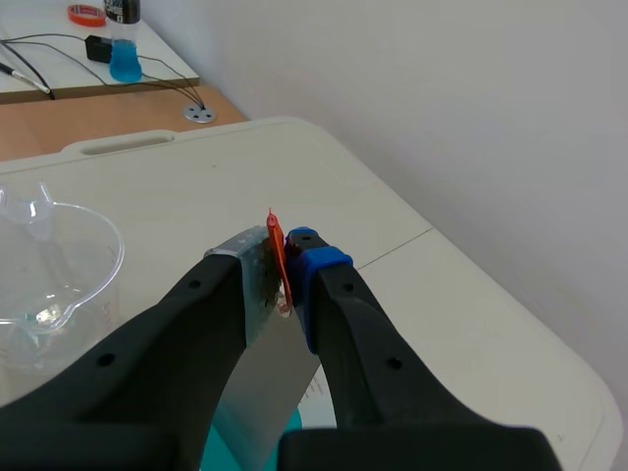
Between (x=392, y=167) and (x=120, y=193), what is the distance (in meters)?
0.442

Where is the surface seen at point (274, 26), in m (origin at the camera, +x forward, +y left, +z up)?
(0.765, 0.091, 0.414)

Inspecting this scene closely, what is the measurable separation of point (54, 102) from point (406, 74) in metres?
0.709

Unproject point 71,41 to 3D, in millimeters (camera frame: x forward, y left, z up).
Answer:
(938, 616, 475)

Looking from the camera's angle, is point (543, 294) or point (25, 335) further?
point (543, 294)

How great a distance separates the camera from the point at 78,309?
0.211 m

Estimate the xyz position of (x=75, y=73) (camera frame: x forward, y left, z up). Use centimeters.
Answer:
(85.6, 55.3, 36.2)

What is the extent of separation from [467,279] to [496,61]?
0.952 feet

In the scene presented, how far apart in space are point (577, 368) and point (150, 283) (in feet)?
1.398

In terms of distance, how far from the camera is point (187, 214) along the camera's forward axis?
39.1 cm

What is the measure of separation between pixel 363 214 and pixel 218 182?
0.174 m

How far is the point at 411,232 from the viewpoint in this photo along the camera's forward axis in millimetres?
467

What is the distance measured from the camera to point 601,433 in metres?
0.344

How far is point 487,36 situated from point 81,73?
85.2 centimetres

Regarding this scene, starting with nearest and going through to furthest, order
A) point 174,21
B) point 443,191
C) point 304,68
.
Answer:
point 443,191 < point 304,68 < point 174,21

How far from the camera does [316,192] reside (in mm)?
469

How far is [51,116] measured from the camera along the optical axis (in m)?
0.754

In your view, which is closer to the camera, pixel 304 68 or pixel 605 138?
pixel 605 138

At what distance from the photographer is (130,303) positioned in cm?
30.9

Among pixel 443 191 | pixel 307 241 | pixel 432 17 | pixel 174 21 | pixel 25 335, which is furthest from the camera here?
pixel 174 21

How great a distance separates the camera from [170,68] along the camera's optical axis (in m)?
0.985

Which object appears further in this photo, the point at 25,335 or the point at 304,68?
the point at 304,68

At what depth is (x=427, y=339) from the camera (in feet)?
1.199
